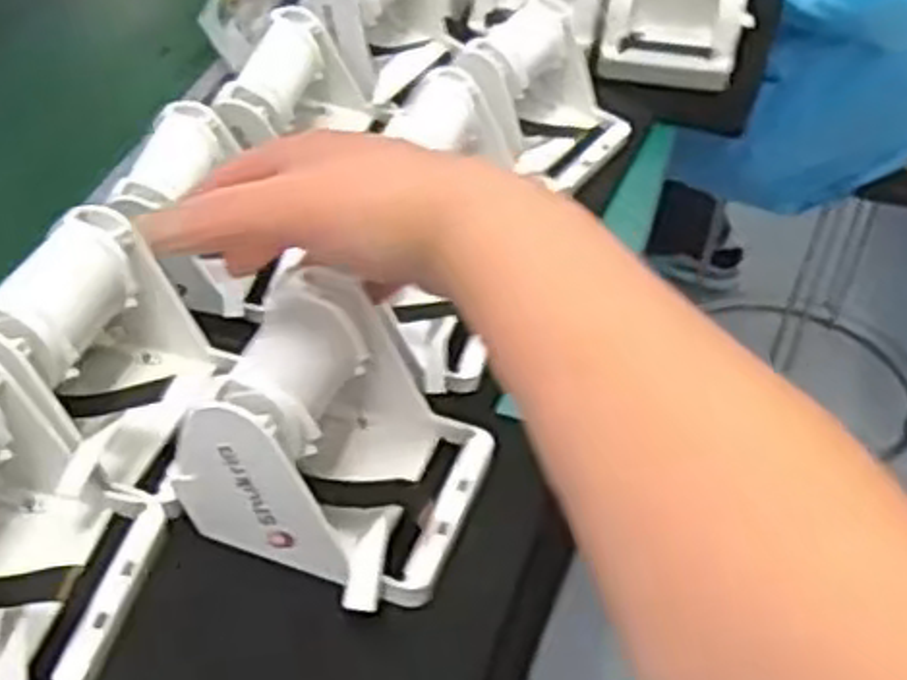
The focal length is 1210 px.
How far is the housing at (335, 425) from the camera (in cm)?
46.3
